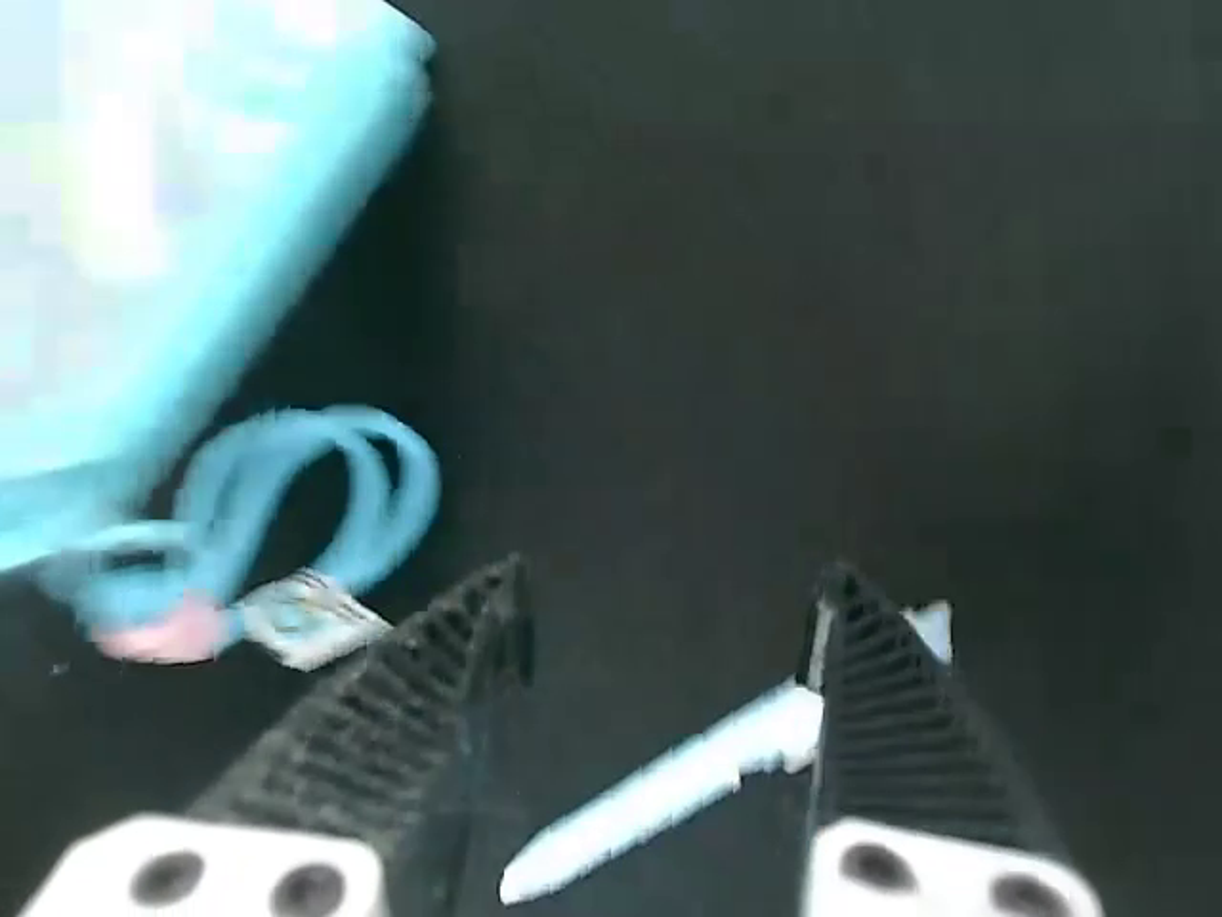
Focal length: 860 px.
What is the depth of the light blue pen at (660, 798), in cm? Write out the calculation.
Actual size ≈ 1.9 cm
Endpoints: (641, 766), (677, 825)
Size in the image = √((677 - 641)² + (825 - 766)²) = 69 px
Depth = focal length × actual size / size in the image = 860 × 1.9 / 69 = 23.7 cm
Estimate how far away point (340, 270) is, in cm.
25.2
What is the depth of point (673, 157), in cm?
25.5
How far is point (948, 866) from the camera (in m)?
0.075
